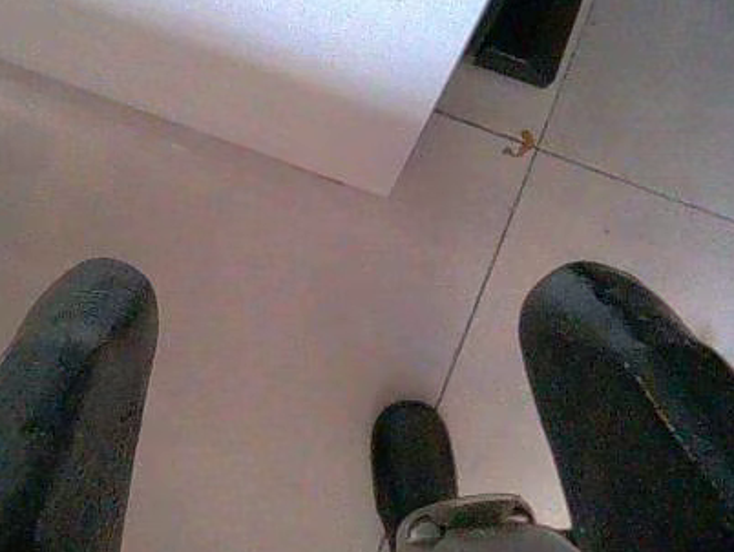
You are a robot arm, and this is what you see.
- Depth of the point at 488,200 from the viewer? [meters] Roughly is fine. Answer in JSON.
- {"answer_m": 0.65}
- Are the camera and the point at 727,192 separated by more than 0.3m? Answer in JSON.
- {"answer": true}
- What's the camera depth reading for the point at 656,185? [meters] Roughly is fine. Answer in JSON.
- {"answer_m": 0.65}
- Which one is more distant from the lens: the point at 630,110 or the point at 380,90? Answer in JSON.
- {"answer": "point at 630,110"}
- In this picture, how far from the camera is the point at 647,483? [meters] Roughly is fine. Answer in JSON.
- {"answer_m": 0.08}
